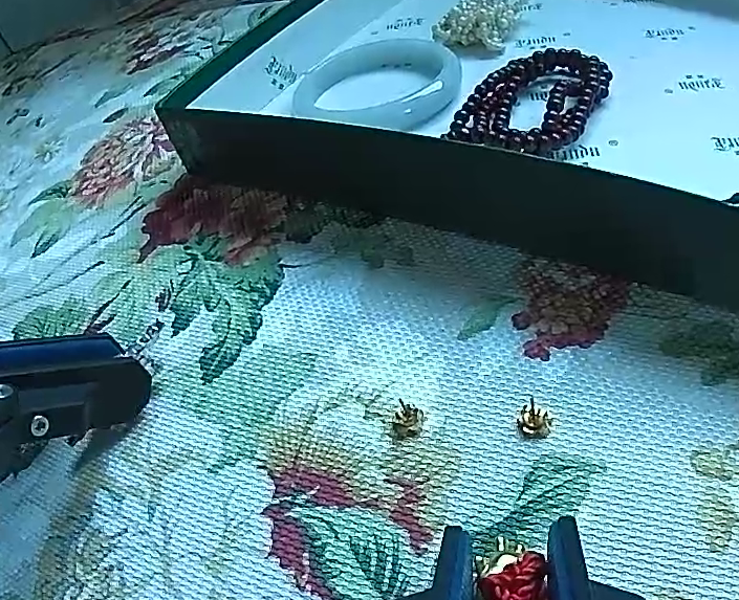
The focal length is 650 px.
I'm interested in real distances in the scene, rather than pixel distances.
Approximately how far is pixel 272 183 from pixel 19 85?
14.95 inches

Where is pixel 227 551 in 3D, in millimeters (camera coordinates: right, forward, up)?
(-37, 146, -59)

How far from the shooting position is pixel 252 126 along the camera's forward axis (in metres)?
0.208

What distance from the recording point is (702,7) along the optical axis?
0.886 feet

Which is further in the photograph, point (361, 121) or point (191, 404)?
point (361, 121)

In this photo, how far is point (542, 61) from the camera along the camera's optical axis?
9.38 inches

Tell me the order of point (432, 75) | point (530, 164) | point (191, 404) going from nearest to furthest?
1. point (530, 164)
2. point (191, 404)
3. point (432, 75)

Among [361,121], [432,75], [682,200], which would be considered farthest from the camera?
[432,75]

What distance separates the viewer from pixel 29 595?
0.498 ft

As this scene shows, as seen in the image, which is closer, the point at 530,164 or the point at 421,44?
the point at 530,164

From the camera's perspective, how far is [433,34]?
278mm

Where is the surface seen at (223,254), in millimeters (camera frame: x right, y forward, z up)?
(-51, 220, 16)

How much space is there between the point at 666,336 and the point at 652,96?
0.118 meters

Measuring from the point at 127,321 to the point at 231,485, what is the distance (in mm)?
83

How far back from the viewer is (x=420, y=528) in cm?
13.7

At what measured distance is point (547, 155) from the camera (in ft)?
0.682

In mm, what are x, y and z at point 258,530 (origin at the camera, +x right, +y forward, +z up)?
(-29, 148, -54)

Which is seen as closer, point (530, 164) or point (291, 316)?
point (530, 164)

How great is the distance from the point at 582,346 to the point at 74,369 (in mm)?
134

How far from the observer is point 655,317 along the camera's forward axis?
158mm

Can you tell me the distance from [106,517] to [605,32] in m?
0.276

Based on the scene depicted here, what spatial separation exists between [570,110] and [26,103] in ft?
1.307

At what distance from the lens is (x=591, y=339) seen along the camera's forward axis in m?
0.159
